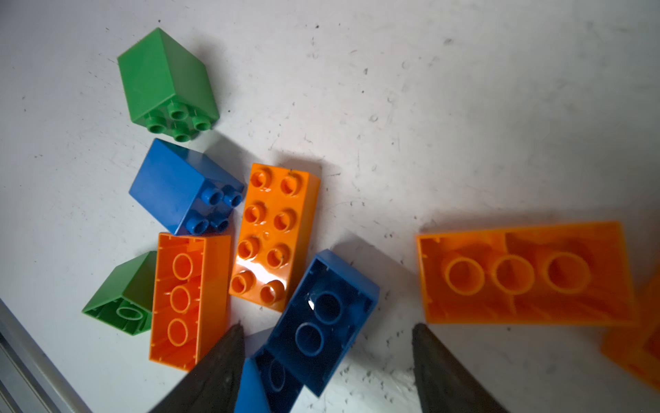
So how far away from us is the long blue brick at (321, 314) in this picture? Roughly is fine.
102 mm

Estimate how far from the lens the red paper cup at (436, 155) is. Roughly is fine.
I can't find the red paper cup in this picture.

